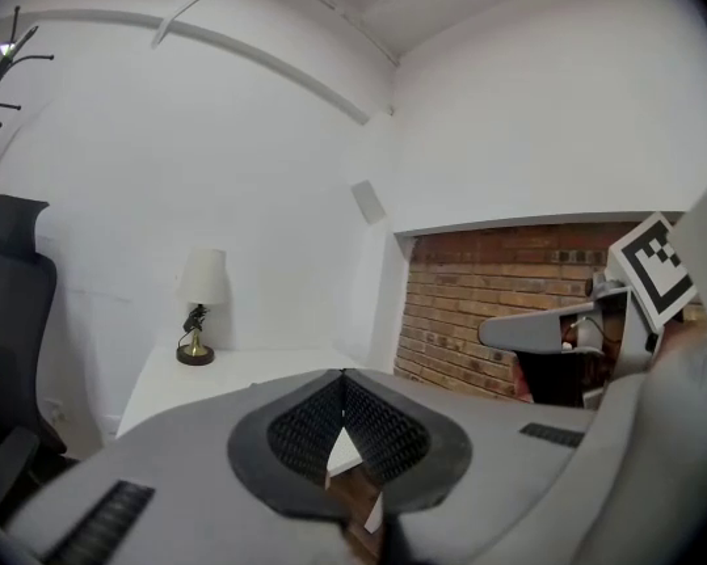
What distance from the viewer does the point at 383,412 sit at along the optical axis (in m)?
0.077

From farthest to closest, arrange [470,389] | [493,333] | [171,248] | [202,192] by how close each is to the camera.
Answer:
[470,389] → [202,192] → [171,248] → [493,333]

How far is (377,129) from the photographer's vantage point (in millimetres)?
995

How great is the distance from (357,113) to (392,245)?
911mm

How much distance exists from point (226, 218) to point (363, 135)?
975mm

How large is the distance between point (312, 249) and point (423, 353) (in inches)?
30.66

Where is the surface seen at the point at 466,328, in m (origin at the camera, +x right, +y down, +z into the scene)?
(0.523, 0.218, 0.851)

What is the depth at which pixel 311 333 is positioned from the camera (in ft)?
3.158

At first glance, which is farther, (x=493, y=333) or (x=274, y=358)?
(x=274, y=358)

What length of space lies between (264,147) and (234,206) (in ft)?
1.065

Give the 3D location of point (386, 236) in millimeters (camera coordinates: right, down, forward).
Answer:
(180, -249, 1052)

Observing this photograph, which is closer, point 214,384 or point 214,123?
point 214,384

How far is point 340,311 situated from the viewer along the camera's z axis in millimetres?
1068

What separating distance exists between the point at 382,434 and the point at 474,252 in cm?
100.4

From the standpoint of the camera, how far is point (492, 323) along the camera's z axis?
0.152 m

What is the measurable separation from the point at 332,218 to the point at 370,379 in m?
0.994

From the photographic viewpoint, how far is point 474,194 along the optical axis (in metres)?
0.747

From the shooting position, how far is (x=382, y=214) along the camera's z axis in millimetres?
1061

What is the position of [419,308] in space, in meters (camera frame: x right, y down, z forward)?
(0.360, 0.147, 1.065)

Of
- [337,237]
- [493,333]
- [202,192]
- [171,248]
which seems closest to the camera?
[493,333]

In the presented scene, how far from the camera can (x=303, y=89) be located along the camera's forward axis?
813 mm

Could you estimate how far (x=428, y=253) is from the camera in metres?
1.075
